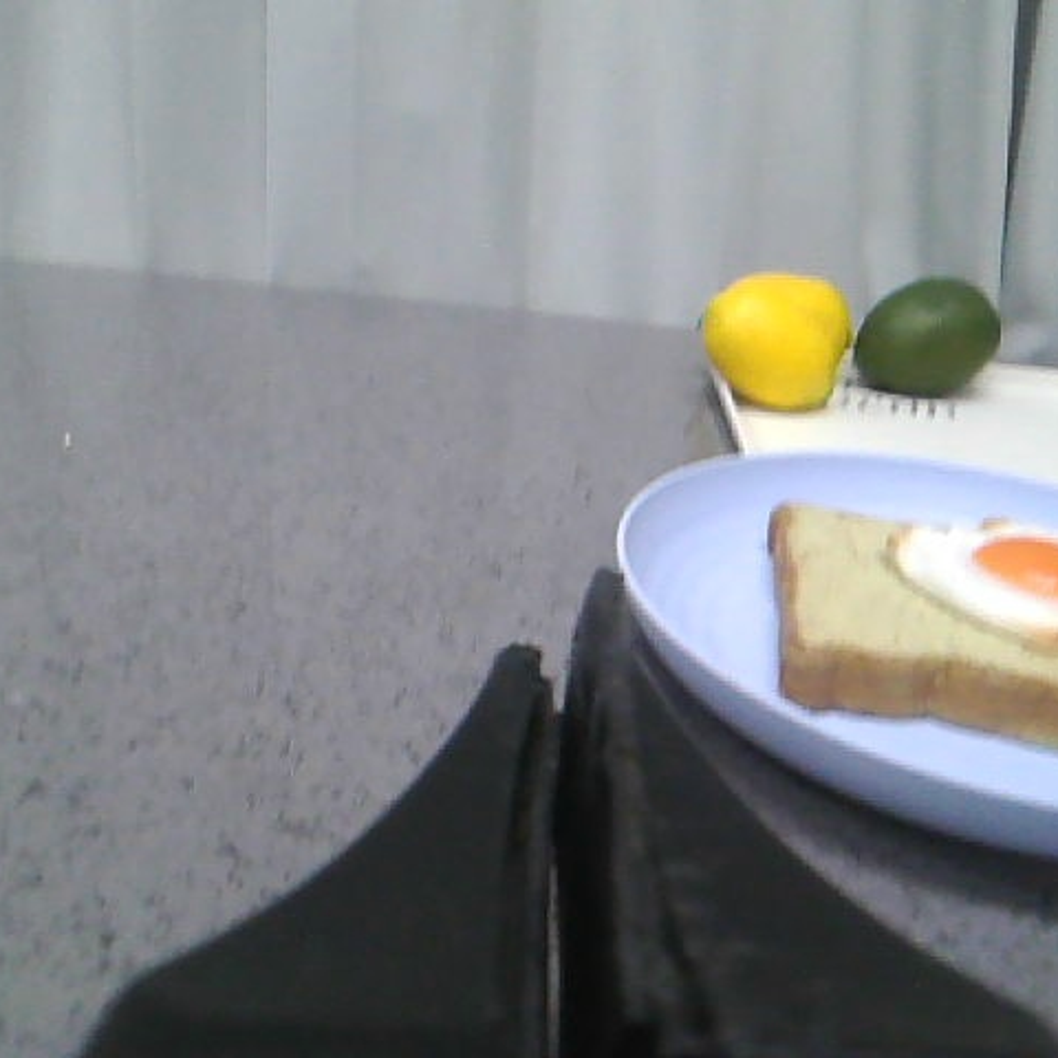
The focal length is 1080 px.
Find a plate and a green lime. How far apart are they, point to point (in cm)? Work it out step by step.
Plate: pixel (693, 534), depth ≈ 38.9 cm
Green lime: pixel (933, 331), depth ≈ 62.2 cm
Offset in the image plane ≈ 19.3 cm
Depth offset = 62.2 - 38.9 = 23.3 cm
Straight-line distance = sqrt(offset in the image plane^2 + depth offset^2) = sqrt(19.3^2 + 23.3^2) = 30.3 cm
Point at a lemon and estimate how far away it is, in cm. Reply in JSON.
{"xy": [776, 329], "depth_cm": 57.2}
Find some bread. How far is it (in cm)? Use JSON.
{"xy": [869, 644], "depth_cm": 30.4}
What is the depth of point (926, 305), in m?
0.627
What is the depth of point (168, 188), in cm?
75.2
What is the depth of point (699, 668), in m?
0.282
